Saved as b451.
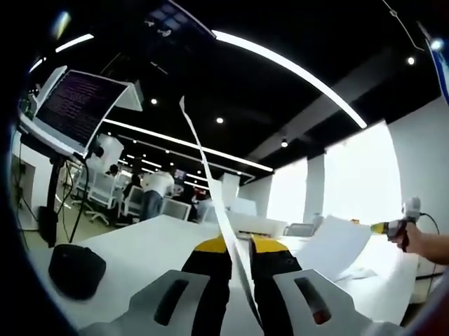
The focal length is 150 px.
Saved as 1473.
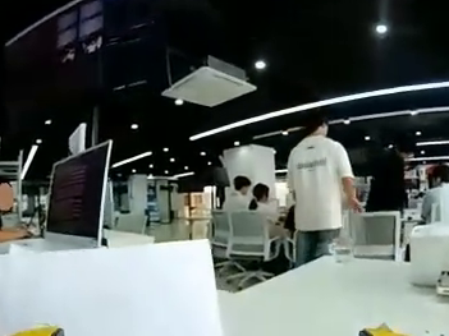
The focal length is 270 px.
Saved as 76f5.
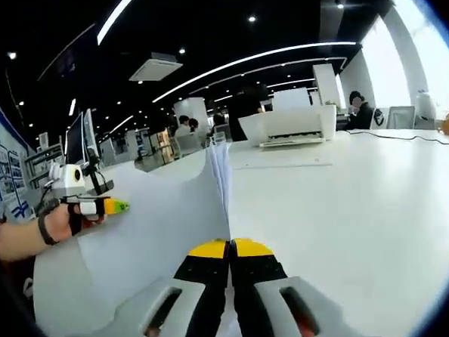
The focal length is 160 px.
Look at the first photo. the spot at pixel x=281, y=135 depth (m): 3.34
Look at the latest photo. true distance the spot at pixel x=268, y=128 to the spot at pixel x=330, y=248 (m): 0.63
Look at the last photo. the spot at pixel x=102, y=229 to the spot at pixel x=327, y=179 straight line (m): 0.44
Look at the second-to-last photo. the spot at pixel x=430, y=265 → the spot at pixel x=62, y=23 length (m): 1.20
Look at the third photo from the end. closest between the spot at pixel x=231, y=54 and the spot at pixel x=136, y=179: spot at pixel x=231, y=54
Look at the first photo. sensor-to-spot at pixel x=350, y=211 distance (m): 2.07
